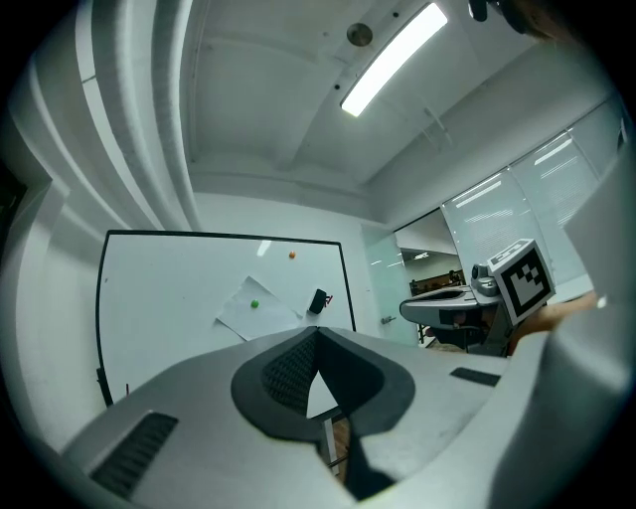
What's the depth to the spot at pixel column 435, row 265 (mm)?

Roughly 2279 mm.

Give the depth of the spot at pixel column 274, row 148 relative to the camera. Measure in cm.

Somewhere near 180.1 cm.

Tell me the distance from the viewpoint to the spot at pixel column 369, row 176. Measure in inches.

The camera is 108.0 in from the spot at pixel column 369, row 176.

